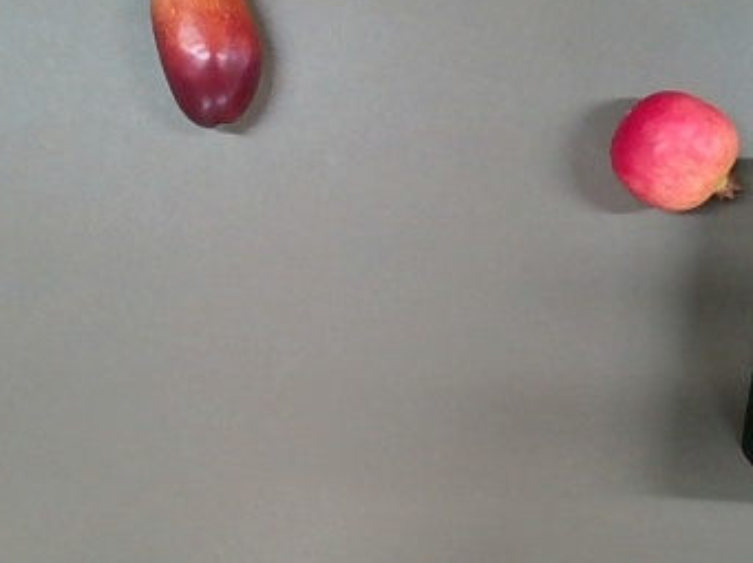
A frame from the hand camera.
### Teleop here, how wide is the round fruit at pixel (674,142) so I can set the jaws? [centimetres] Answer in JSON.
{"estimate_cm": 7.7}

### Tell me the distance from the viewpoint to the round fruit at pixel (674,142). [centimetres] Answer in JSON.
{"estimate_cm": 53.1}

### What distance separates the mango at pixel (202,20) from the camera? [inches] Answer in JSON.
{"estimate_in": 21.6}

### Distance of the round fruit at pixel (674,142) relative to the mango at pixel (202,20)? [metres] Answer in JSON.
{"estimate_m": 0.309}

